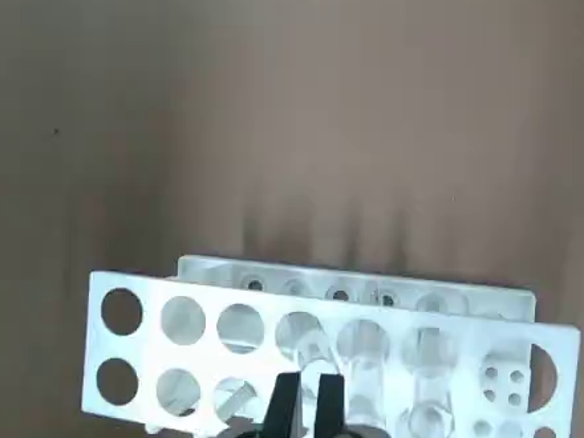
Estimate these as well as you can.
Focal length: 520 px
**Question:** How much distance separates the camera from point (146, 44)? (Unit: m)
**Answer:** Point (146, 44) lies at roughly 0.351 m from the camera.

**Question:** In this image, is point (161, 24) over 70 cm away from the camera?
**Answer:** no

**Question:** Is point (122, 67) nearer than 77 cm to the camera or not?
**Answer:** yes

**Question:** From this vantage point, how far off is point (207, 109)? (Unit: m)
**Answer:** From the lens, point (207, 109) is about 0.340 m away.

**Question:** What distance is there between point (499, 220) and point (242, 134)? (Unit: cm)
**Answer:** Taking depth into account, point (499, 220) and point (242, 134) are 16.8 cm apart.

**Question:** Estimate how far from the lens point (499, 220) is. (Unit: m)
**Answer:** Point (499, 220) is at a depth of 0.292 m.

